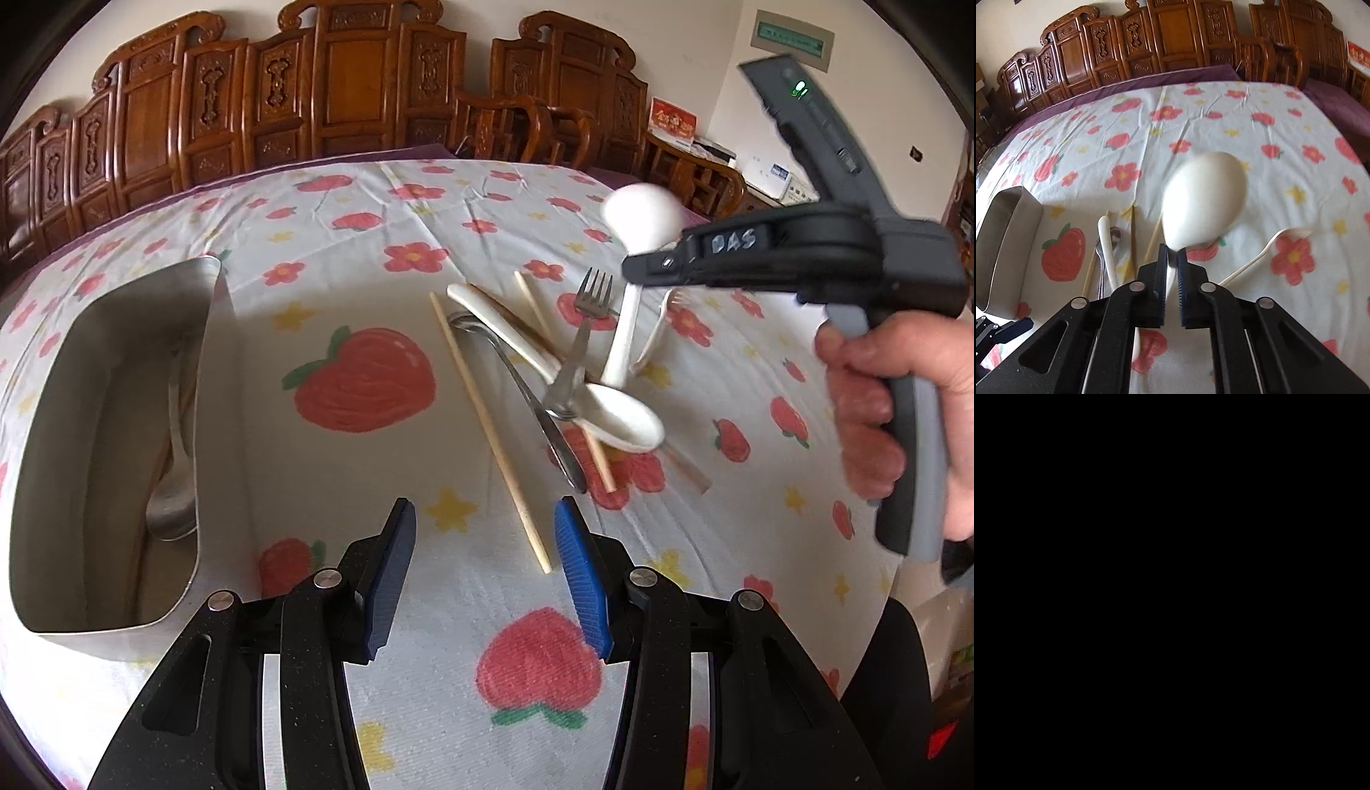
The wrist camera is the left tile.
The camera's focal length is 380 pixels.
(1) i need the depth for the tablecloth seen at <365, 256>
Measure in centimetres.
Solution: Approximately 27.2 centimetres.
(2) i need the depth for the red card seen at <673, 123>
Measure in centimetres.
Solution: Approximately 110.9 centimetres.
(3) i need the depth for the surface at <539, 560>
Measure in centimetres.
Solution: Approximately 14.6 centimetres.
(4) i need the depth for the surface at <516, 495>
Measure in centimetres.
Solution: Approximately 16.1 centimetres.
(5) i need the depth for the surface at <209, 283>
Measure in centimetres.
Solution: Approximately 17.0 centimetres.
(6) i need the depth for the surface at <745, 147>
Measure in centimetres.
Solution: Approximately 110.5 centimetres.
